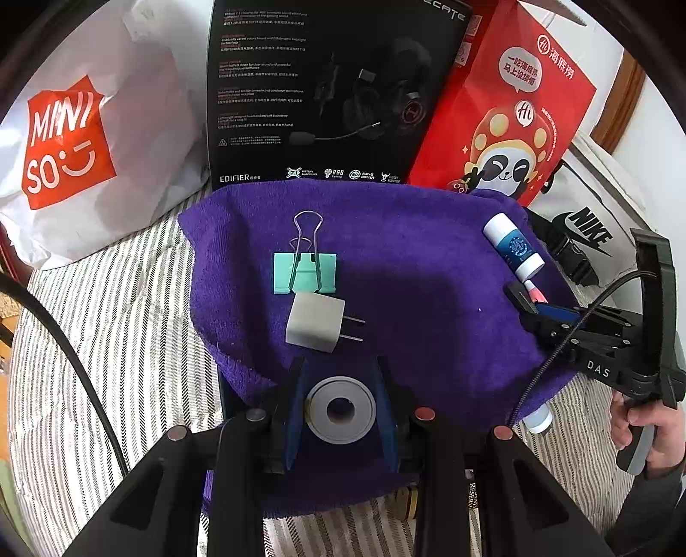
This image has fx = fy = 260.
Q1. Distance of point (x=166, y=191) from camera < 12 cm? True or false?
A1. false

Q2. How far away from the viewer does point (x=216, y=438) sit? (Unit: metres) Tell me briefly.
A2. Point (x=216, y=438) appears at a camera distance of 0.069 m.

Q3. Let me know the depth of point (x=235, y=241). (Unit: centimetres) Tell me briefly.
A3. Point (x=235, y=241) has a depth from the camera of 15.9 cm.

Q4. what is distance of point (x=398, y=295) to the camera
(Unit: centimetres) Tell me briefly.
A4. Looking through the camera, point (x=398, y=295) is about 19.1 cm away.

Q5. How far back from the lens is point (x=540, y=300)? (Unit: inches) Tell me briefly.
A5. The camera sees point (x=540, y=300) at a depth of 8.5 in.

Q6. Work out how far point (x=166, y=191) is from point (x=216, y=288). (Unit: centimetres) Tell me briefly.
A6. Point (x=166, y=191) and point (x=216, y=288) are 12.9 cm apart.

